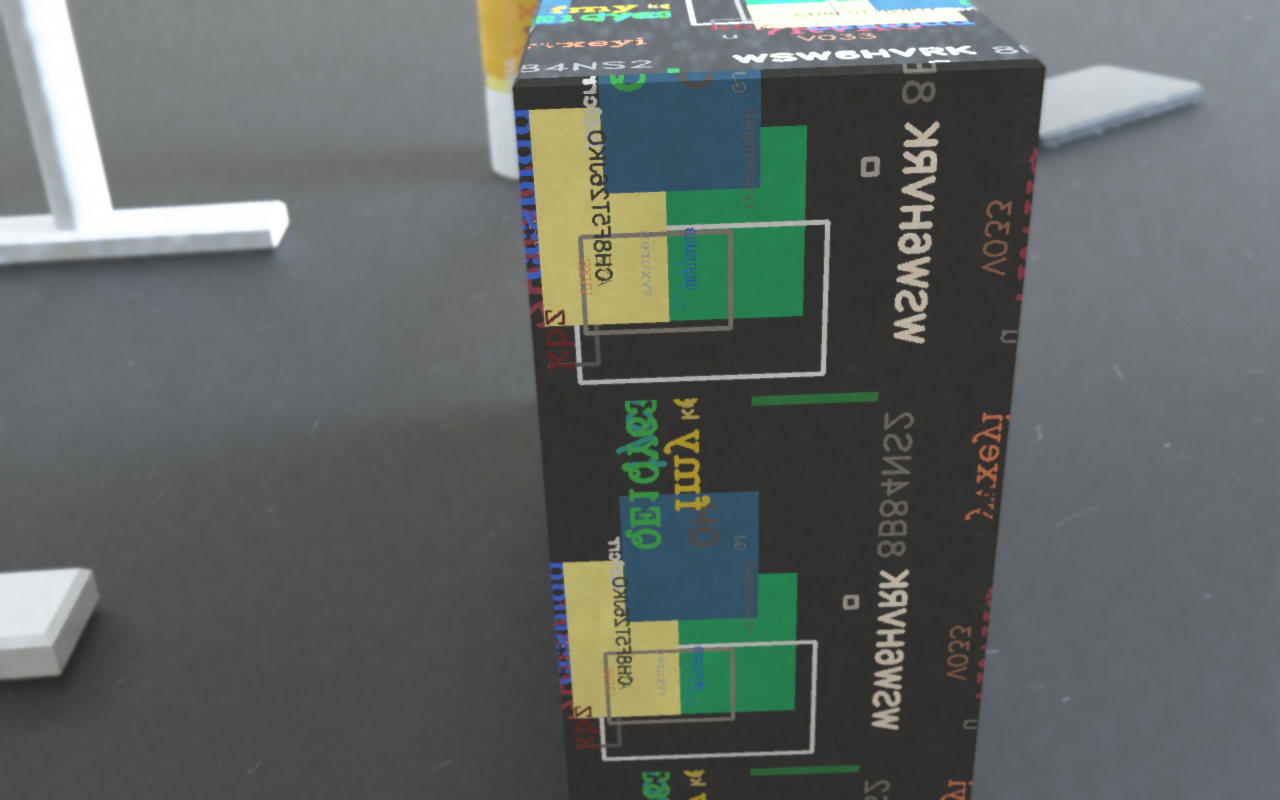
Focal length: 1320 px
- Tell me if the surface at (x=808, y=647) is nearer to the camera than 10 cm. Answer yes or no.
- no
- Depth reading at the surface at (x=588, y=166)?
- 15.4 cm
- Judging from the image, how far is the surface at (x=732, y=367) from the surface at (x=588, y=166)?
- 3.1 cm
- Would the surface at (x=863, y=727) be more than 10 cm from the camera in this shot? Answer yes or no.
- yes
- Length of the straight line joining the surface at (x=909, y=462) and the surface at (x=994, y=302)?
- 2.4 cm
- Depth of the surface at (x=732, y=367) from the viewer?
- 16.6 cm
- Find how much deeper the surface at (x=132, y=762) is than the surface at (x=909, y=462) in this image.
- 10.4 cm
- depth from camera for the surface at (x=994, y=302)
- 16.2 cm
